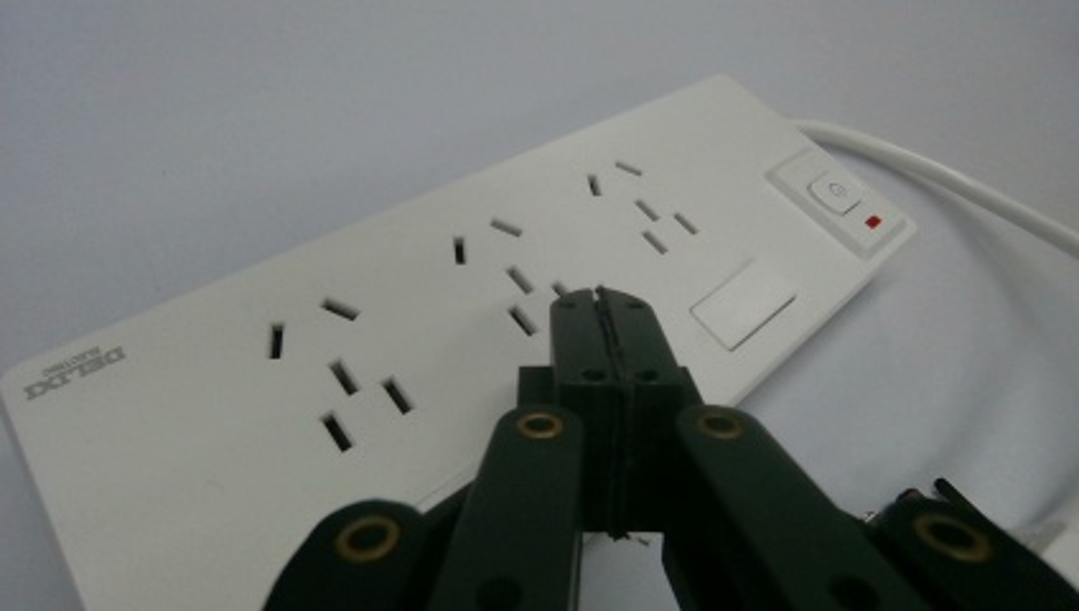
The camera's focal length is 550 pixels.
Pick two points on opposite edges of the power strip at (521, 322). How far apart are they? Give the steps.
Physical size ≈ 20.7 cm
Edge pixels: (52, 522), (856, 181)
Apparent size = √((856 − 52)² + (522 − 181)²) = 873 px
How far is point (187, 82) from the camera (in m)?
0.18
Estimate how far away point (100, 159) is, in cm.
15.6
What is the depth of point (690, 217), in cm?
15.2
